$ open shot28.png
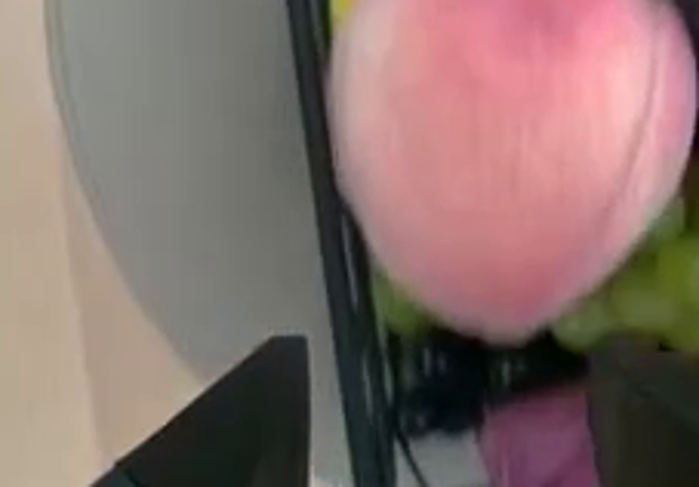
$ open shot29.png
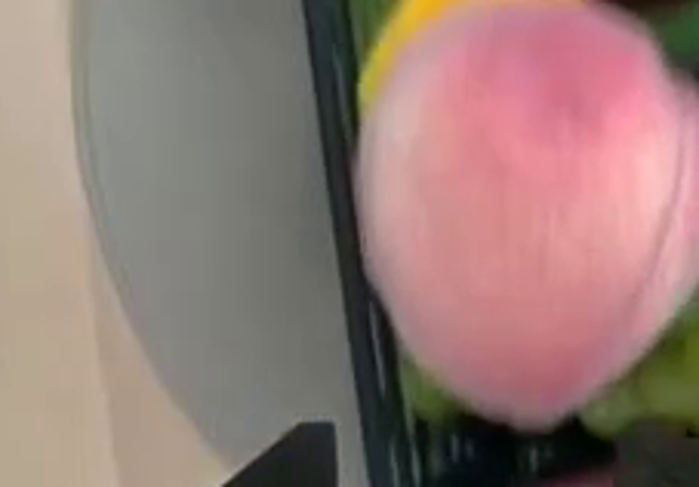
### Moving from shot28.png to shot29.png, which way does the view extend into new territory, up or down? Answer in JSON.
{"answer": "up"}

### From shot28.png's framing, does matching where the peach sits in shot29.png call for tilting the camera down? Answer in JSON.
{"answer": "no"}

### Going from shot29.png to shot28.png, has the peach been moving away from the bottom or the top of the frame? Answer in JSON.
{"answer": "the bottom"}

